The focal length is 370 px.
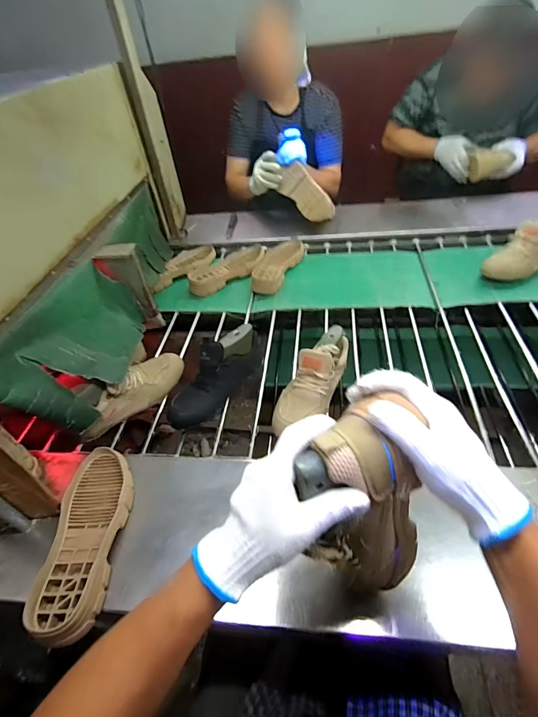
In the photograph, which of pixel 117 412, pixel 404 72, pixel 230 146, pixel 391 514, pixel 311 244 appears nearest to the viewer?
pixel 391 514

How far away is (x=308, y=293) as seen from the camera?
1036mm

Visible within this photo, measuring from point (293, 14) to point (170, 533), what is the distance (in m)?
1.427

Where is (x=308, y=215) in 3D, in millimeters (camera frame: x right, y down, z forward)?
(124, -448, 1160)

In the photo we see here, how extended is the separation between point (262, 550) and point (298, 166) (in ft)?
3.798

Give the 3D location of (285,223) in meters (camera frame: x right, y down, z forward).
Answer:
(0.068, -0.546, 1.505)

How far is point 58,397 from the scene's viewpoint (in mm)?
664

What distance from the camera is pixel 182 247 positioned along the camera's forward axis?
4.071 ft

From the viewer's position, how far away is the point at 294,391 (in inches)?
27.83

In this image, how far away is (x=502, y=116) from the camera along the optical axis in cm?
132.5

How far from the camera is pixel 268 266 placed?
1080 mm

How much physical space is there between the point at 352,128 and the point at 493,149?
1.212 meters

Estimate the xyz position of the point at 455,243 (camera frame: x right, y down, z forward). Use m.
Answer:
(0.570, -0.352, 1.137)

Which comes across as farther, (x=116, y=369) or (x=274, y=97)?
(x=274, y=97)

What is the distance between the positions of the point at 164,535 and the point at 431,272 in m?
0.935

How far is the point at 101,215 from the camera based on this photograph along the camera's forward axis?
0.879 metres

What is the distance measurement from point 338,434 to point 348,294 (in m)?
0.735

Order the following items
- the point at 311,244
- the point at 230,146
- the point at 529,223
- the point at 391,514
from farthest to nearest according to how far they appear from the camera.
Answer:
the point at 230,146, the point at 311,244, the point at 529,223, the point at 391,514

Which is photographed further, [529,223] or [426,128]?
[426,128]

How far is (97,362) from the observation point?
2.279ft

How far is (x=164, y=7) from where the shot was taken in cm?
102.5

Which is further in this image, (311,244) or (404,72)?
(404,72)

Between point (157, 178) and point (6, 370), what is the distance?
77.5 centimetres
